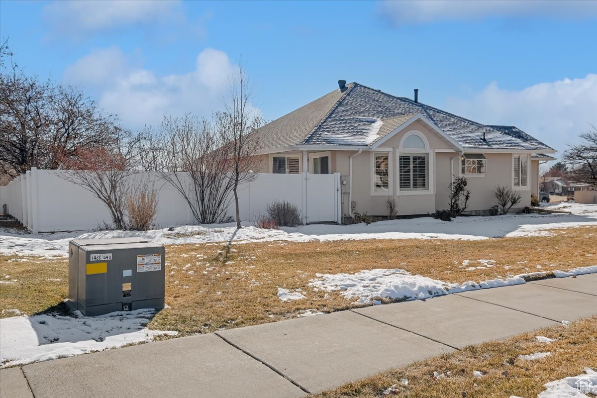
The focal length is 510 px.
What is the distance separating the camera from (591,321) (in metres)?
5.96

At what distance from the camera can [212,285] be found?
7.97 m

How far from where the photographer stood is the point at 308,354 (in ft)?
16.5

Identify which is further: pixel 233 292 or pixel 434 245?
pixel 434 245

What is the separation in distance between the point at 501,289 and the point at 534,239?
22.8ft

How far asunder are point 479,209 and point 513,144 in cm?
365

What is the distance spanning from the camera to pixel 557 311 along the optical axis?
6.52m

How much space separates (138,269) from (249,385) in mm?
2811

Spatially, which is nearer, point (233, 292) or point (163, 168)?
point (233, 292)

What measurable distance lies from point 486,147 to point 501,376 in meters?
18.9

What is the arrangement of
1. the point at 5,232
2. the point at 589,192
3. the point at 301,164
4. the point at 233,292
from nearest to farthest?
the point at 233,292 < the point at 5,232 < the point at 301,164 < the point at 589,192

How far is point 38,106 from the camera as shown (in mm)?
23422

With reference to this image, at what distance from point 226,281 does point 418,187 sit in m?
12.8

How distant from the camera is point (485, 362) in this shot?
4660 millimetres

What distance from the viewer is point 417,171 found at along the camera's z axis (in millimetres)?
19578

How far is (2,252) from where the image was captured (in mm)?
11102

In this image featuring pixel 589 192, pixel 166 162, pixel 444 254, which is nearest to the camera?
pixel 444 254

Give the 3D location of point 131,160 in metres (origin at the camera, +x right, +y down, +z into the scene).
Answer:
(-5.66, -1.29, 17.23)

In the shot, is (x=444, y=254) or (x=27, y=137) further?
(x=27, y=137)

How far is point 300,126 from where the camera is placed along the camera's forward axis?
21.4 meters

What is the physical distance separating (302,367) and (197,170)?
480 inches

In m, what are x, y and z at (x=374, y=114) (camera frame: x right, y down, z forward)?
(3.33, -3.70, 22.20)

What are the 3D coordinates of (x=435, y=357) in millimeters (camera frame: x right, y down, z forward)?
(1307, 1517, 4875)
